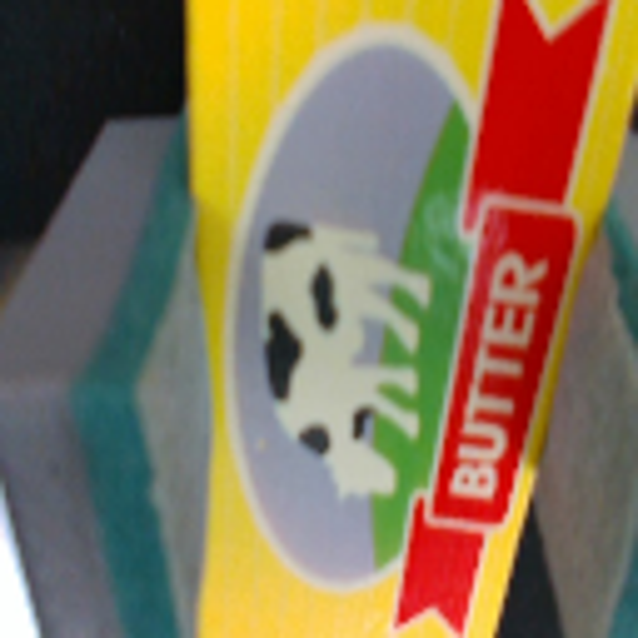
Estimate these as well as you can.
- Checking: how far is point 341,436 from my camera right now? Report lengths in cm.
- Maybe 7.6cm.
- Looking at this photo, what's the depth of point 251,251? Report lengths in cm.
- 6.7cm.
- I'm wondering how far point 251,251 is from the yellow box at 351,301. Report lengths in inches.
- It's about 0.5in.
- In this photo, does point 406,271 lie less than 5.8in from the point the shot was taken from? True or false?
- True
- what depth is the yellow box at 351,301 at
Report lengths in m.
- It's roughly 0.069m from the lens.
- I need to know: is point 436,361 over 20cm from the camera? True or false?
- False
